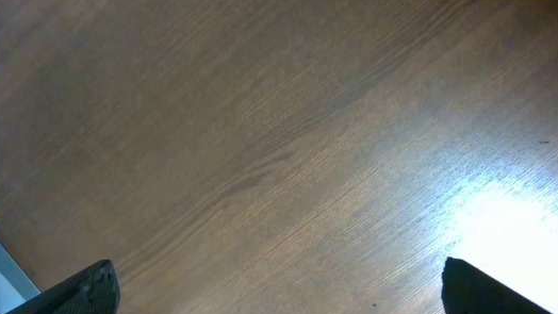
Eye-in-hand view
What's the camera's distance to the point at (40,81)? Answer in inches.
Approximately 16.1 inches.

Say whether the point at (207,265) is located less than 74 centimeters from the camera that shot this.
Yes.

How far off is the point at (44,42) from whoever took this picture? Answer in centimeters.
Approximately 40.6 centimeters.

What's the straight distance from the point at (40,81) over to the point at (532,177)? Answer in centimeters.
Approximately 58.8 centimeters.

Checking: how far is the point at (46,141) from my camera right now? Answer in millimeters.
Approximately 412 millimeters.

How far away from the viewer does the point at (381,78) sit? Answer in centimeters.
Approximately 39.4 centimeters.

